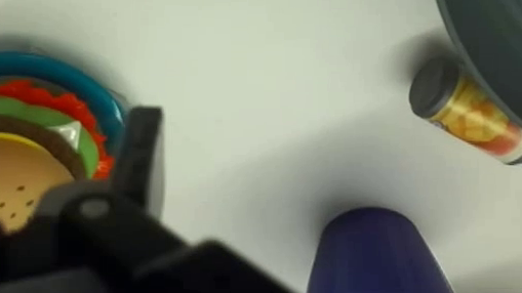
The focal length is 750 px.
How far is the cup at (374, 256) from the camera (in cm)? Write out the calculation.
True size ≈ 5.3 cm
Edges: (314, 260), (433, 254)
Apparent size = √((433 − 314)² + (260 − 254)²) = 119 px
Distance from the camera = focal length × true size ÷ apparent size = 750 × 5.3 ÷ 119 = 33.4 cm
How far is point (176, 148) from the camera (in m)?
0.358
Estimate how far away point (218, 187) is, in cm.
36.8
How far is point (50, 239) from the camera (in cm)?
11.3
